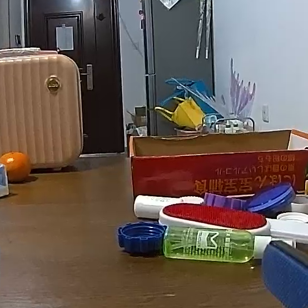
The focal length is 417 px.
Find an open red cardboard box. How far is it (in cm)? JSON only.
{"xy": [237, 164], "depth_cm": 57.6}
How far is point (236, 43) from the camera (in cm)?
272.9
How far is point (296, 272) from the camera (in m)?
0.107
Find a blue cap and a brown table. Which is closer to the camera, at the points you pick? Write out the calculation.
Blue cap: pixel (140, 238), depth: about 41.3 cm
Brown table: pixel (50, 215), depth: about 55.9 cm
Depths: 41.3 < 55.9
Answer: blue cap
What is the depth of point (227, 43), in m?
2.927
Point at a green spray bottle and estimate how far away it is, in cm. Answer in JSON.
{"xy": [212, 244], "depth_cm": 38.1}
